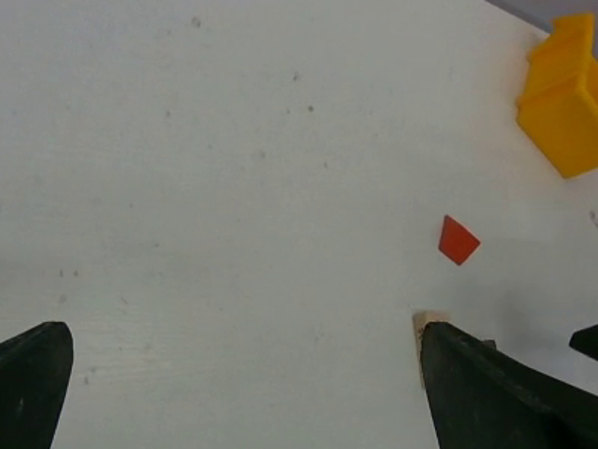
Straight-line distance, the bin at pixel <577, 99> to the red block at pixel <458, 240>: 21.7 centimetres.
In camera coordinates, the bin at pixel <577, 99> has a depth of 61.3 centimetres.
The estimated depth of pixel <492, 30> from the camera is 69.6 centimetres.
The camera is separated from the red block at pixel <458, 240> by 52.9 centimetres.
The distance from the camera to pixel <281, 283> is 39.5 centimetres.
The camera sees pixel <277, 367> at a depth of 37.2 centimetres.
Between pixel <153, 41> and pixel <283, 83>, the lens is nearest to pixel <153, 41>.
